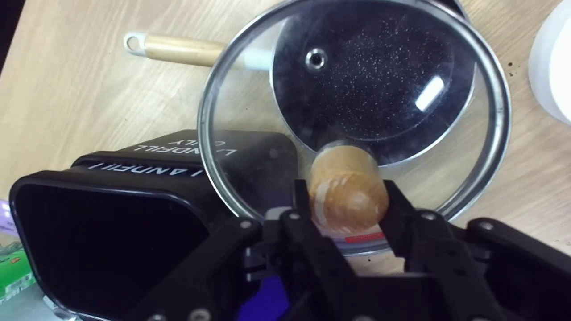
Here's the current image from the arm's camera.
Can the hand, opened 2 inches, get around the brown wooden knob near x=348, y=190?
Answer: yes
What's the z-distance of the brown wooden knob near x=348, y=190 from the camera? No need to be exact.
Answer: roughly 6 inches
